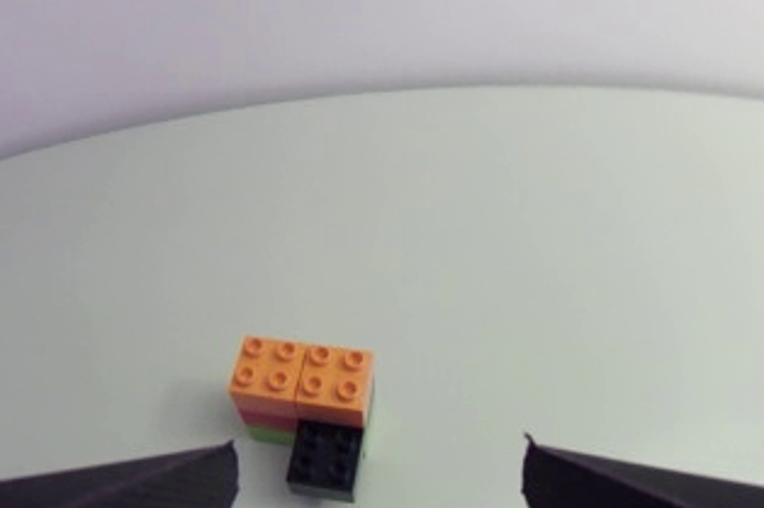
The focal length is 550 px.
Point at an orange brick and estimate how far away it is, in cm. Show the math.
Position in the image: (339, 368)
Edge pixels: (329, 420), (340, 348)
Span in the image = √((340 - 329)² + (420 - 348)²) = 73 px
Actual span ≈ 3.4 cm
Depth = focal length × actual span / span in the image = 550 × 3.4 / 73 = 25.6 cm
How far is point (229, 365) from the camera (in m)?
0.32
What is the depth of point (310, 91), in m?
0.49
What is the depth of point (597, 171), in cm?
42.0
